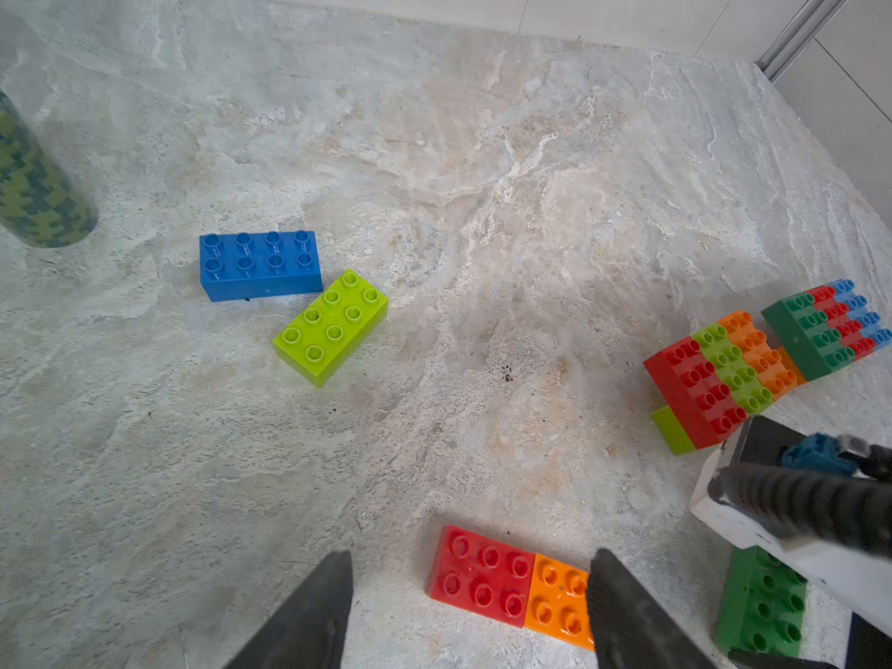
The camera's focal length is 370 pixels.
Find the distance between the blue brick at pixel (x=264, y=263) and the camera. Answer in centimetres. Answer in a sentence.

The blue brick at pixel (x=264, y=263) lies at roughly 21.8 cm from the camera.

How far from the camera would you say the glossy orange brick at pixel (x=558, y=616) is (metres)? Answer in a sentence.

The range from the camera to the glossy orange brick at pixel (x=558, y=616) is 0.186 m.

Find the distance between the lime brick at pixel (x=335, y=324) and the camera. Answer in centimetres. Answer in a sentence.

From the lens, the lime brick at pixel (x=335, y=324) is about 21.4 cm away.

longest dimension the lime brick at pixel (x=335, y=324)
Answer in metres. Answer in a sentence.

Taking its longest dimension, the lime brick at pixel (x=335, y=324) measures about 0.062 m.

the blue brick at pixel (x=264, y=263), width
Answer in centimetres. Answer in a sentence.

Edge to edge, the blue brick at pixel (x=264, y=263) spans 3.5 cm.

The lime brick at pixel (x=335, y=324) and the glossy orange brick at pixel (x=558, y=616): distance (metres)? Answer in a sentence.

The distance separating the lime brick at pixel (x=335, y=324) and the glossy orange brick at pixel (x=558, y=616) is roughly 0.186 m.

